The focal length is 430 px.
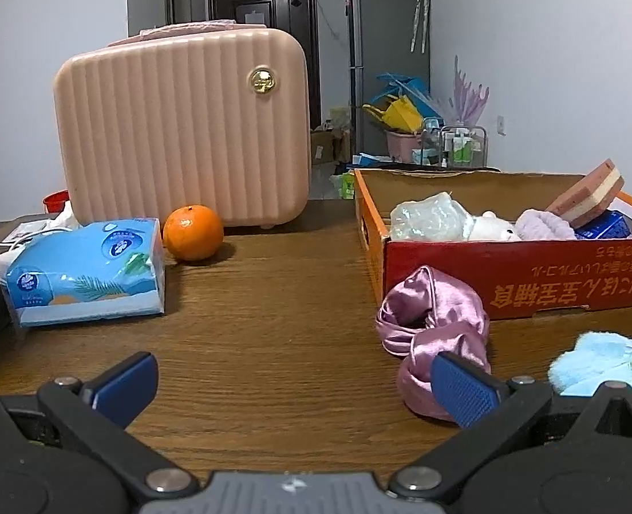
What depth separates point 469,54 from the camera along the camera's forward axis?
2.033 meters

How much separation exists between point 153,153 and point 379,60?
2.702m

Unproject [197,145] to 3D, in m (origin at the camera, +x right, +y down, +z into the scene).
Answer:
(-0.131, -0.123, 0.450)

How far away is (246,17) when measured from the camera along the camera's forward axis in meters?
4.090

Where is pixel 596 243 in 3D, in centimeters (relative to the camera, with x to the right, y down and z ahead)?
(22.4, -0.9, 28.8)

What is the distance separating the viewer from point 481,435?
7.3 centimetres

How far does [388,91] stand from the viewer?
8.906 feet

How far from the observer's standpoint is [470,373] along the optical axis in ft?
0.372

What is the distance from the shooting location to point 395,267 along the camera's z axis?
298mm

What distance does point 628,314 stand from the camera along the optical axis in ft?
1.019

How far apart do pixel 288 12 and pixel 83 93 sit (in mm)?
4419

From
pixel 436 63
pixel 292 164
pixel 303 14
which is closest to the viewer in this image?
pixel 292 164

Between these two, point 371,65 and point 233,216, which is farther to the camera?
point 371,65

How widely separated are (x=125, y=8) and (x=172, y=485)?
2823 millimetres

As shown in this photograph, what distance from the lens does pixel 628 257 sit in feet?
0.968

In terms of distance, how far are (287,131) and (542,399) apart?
1.351ft

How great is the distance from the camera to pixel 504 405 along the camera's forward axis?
84mm

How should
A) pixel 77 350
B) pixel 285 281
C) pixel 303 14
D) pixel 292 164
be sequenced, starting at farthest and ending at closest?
pixel 303 14
pixel 292 164
pixel 285 281
pixel 77 350

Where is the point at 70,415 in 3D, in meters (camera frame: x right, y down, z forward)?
(-0.051, 0.033, 0.074)

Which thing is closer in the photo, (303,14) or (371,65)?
(371,65)

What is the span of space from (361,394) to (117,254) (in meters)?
0.221

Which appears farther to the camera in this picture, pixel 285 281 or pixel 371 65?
pixel 371 65

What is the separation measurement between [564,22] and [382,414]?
4.934ft
